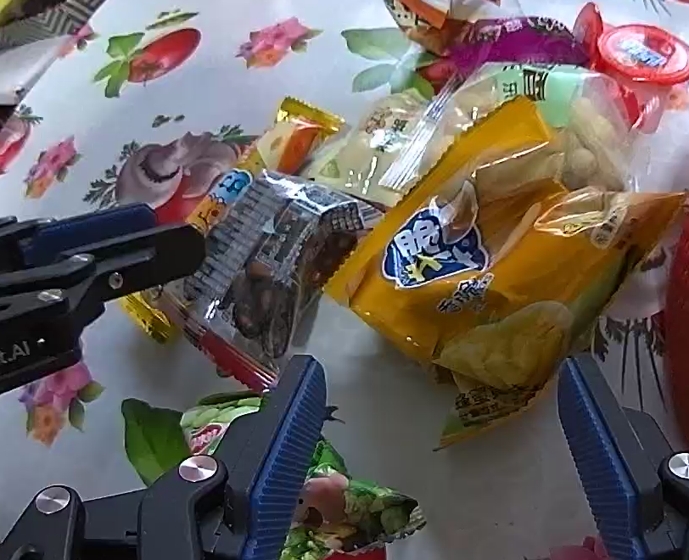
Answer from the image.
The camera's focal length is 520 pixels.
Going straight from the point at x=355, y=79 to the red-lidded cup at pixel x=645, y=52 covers 14.5 cm.
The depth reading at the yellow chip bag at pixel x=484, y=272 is 13.2 cm.
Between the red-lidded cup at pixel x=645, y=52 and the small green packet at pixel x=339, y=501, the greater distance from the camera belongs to the red-lidded cup.
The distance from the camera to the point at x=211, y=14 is 34.3 cm.
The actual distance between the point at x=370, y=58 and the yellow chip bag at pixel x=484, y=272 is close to 17.8 cm.
